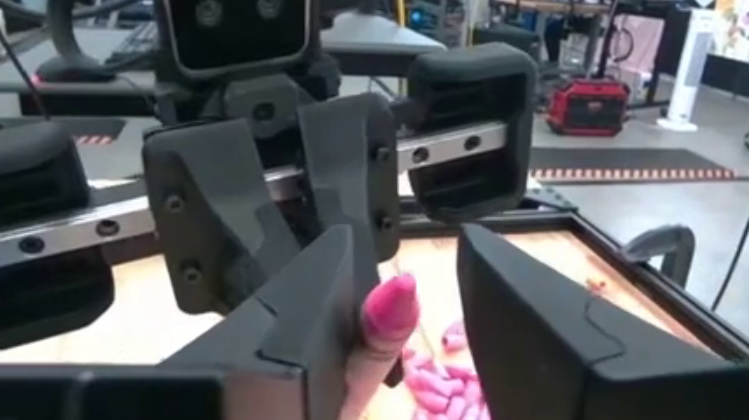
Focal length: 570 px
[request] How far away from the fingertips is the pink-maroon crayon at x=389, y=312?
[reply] 3.0 centimeters
